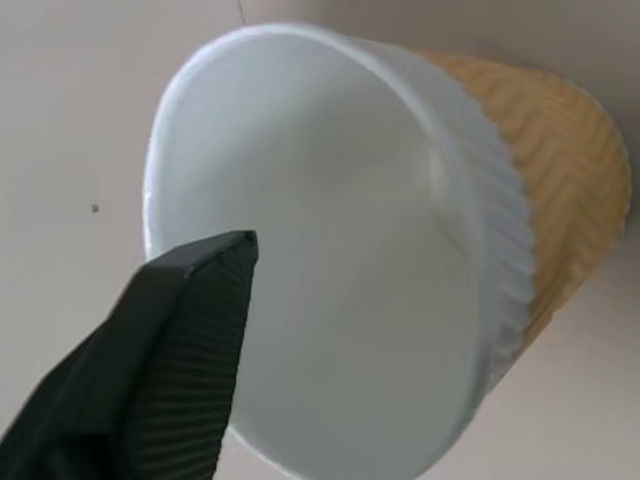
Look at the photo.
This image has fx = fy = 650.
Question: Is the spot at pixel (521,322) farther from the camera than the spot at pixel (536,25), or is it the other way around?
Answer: spot at pixel (536,25)

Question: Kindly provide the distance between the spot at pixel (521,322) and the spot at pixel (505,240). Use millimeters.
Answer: 17

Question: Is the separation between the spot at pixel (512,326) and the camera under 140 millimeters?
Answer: yes

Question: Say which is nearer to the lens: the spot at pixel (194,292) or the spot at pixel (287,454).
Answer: spot at pixel (194,292)

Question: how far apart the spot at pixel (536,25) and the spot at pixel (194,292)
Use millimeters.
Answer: 119

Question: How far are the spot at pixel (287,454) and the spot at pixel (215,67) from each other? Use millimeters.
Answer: 67

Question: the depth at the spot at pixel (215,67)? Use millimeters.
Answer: 106

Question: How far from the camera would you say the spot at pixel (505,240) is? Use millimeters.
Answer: 90

